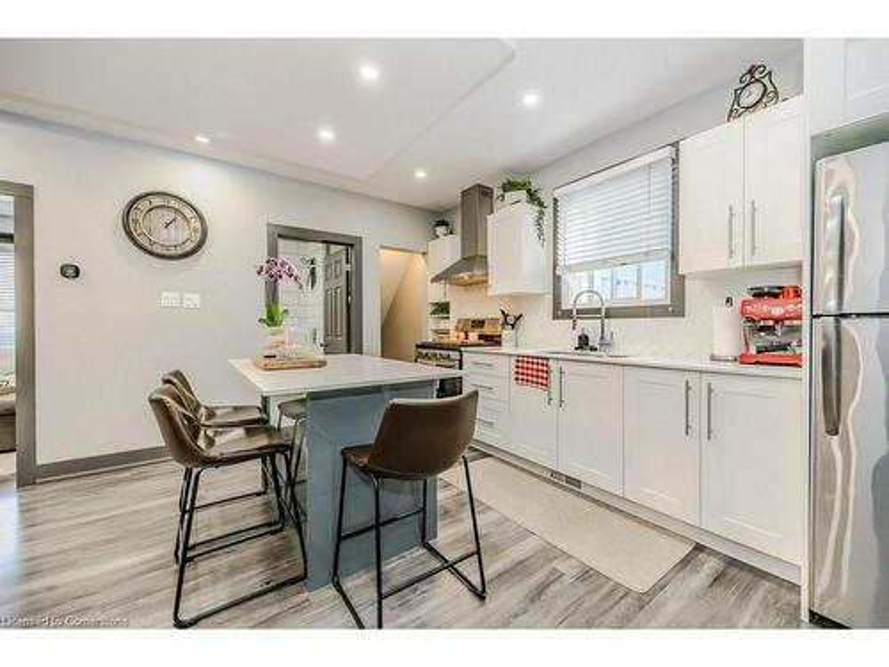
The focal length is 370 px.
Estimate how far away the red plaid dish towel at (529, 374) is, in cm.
282.6
